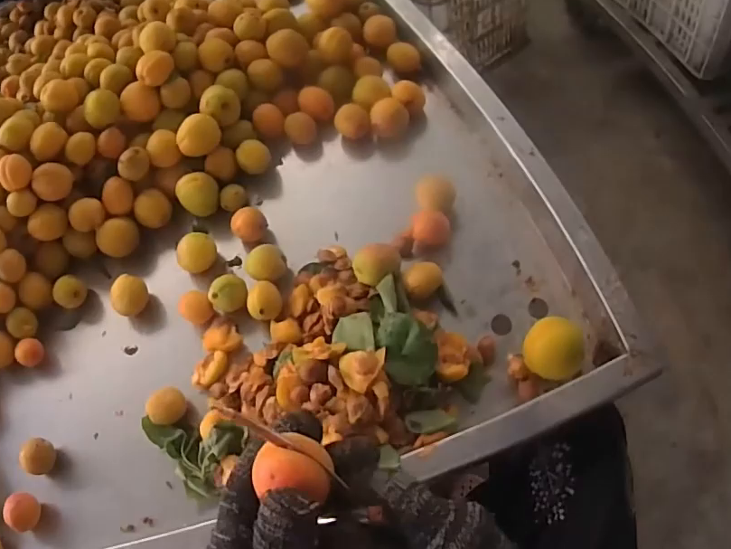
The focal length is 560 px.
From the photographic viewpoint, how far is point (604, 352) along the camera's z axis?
469 millimetres

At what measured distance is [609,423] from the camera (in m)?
0.427

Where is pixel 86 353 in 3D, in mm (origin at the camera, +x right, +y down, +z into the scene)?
(-290, 82, 523)

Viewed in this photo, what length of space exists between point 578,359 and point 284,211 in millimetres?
343

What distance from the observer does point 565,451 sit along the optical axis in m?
0.430

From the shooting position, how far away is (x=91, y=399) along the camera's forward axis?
19.20 inches

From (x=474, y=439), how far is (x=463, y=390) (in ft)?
0.226

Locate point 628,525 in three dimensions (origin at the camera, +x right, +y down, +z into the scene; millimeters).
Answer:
(246, 201, 413)

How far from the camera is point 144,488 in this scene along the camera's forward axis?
0.444 metres

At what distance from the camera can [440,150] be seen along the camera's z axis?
0.585 meters

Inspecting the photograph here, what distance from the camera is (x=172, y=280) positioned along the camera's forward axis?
1.877ft

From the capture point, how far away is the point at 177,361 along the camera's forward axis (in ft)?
1.642

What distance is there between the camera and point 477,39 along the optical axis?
1.026 metres

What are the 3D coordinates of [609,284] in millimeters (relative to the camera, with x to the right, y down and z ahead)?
(215, 4, 448)
